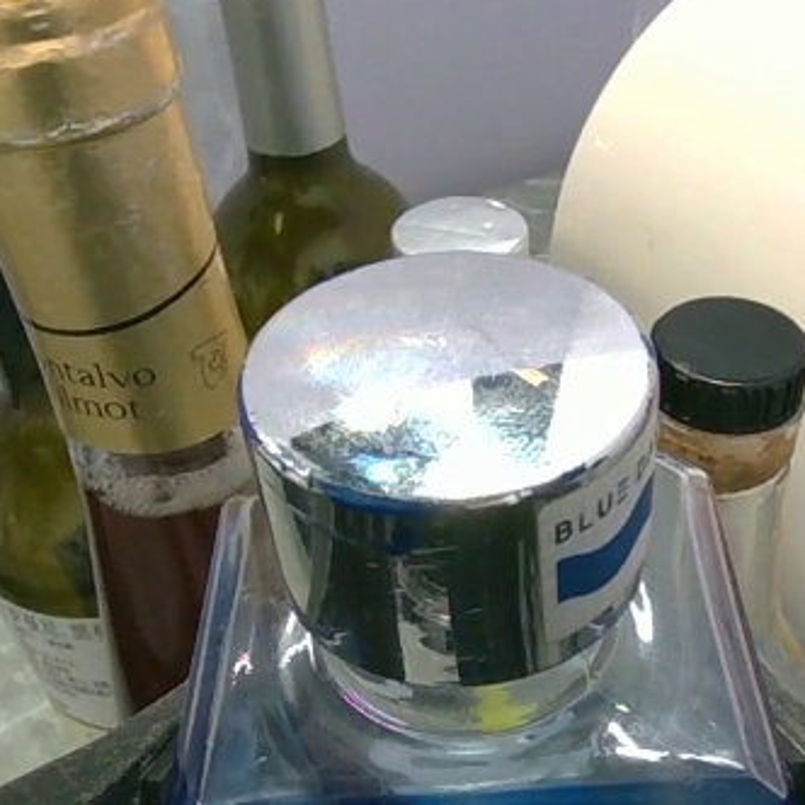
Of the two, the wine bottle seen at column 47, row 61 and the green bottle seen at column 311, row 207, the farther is the green bottle.
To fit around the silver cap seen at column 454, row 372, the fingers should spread 1.2 in.
